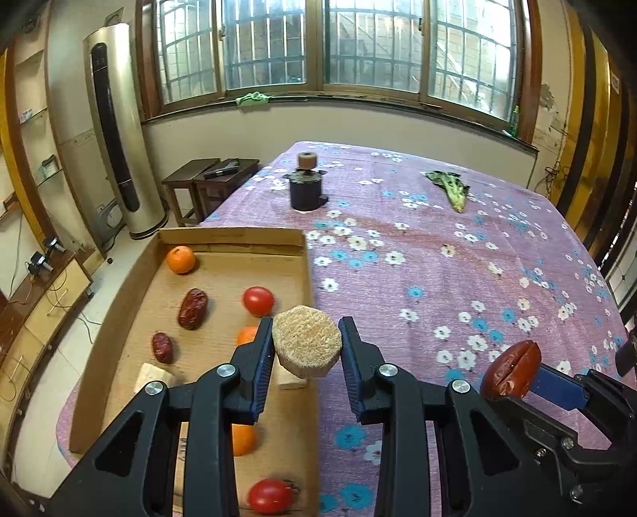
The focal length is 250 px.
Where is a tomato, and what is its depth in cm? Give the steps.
Pixel: (257, 298)
Opposite edges: (242, 296), (272, 306)
Span in the image = √((272 − 242)² + (306 − 296)²) = 32 px
Actual span ≈ 3.1 cm
Distance = focal length × actual span ÷ span in the image = 250 × 3.1 ÷ 32 = 24.2 cm
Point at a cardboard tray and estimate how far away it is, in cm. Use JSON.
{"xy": [237, 259], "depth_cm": 31.0}
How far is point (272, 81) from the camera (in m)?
1.300
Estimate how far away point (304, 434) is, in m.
0.162
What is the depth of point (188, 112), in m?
1.329
